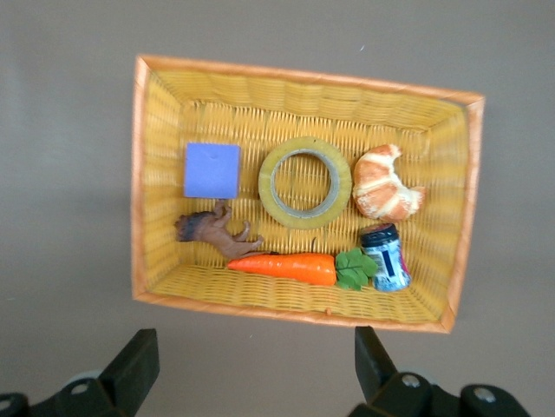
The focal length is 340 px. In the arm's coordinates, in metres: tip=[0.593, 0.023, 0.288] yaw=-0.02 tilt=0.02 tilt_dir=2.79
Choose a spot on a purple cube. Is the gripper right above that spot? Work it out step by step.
Purple cube: pixel (211, 162)
Where the gripper would land: (274, 231)
Offset right in the image ≈ -0.069 m
Offset up in the image ≈ 0.090 m
Image right, in the arm's axes = (cos(yaw), sin(yaw)) = (cos(-0.02), sin(-0.02)) = (1.000, -0.020)
Image up, in the arm's axes = (-sin(yaw), cos(yaw)) = (0.020, 1.000)
Move = offset right · image right + offset up · image up = -0.069 · (1.000, -0.020) + 0.090 · (0.020, 1.000) = (-0.067, 0.091) m
Target = tip + move = (0.593, 0.023) + (-0.067, 0.091) = (0.526, 0.114) m
Length of the move = √((-0.067)² + 0.091²) = 0.113 m
Lined up (within 0.02 m)? 0.113 ≥ 0.02, so no
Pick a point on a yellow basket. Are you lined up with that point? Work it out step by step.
Yellow basket: pixel (255, 108)
Where the gripper would land: (274, 231)
Offset right in the image ≈ -0.021 m
Offset up in the image ≈ 0.160 m
Image right, in the arm's axes = (cos(yaw), sin(yaw)) = (cos(-0.02), sin(-0.02)) = (1.000, -0.020)
Image up, in the arm's axes = (-sin(yaw), cos(yaw)) = (0.020, 1.000)
Move = offset right · image right + offset up · image up = -0.021 · (1.000, -0.020) + 0.160 · (0.020, 1.000) = (-0.018, 0.160) m
Target = tip + move = (0.593, 0.023) + (-0.018, 0.160) = (0.575, 0.183) m
Length of the move = √((-0.018)² + 0.160²) = 0.161 m
Lined up (within 0.02 m)? 0.161 ≥ 0.02, so no
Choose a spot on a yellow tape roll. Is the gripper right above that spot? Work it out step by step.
Yellow tape roll: pixel (315, 217)
Where the gripper would land: (274, 231)
Offset right in the image ≈ 0.051 m
Offset up in the image ≈ 0.023 m
Image right, in the arm's axes = (cos(yaw), sin(yaw)) = (cos(-0.02), sin(-0.02)) = (1.000, -0.020)
Image up, in the arm's axes = (-sin(yaw), cos(yaw)) = (0.020, 1.000)
Move = offset right · image right + offset up · image up = 0.051 · (1.000, -0.020) + 0.023 · (0.020, 1.000) = (0.051, 0.022) m
Target = tip + move = (0.593, 0.023) + (0.051, 0.022) = (0.644, 0.045) m
Length of the move = √(0.051² + 0.022²) = 0.056 m
Lined up (within 0.02 m)? 0.056 ≥ 0.02, so no
